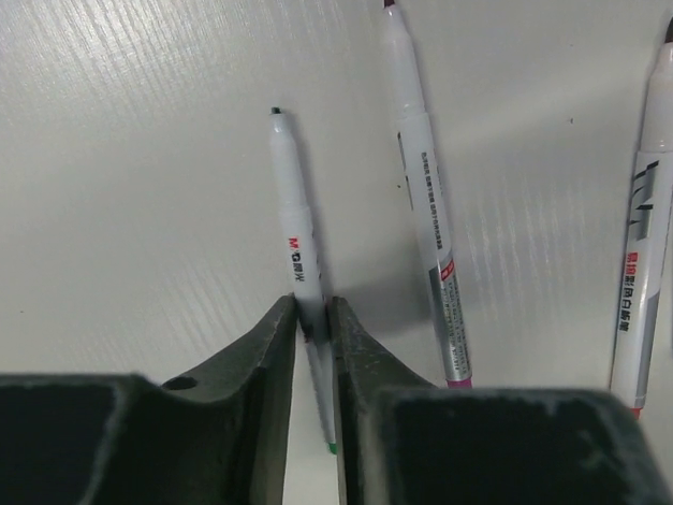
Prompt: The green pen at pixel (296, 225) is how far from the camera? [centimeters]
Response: 13.5 cm

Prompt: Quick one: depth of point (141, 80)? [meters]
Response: 0.124 m

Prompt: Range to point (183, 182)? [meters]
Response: 0.135 m

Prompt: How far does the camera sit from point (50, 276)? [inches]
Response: 5.8 in

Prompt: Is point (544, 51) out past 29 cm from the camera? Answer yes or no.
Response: no

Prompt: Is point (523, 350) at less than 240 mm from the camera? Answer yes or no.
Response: yes

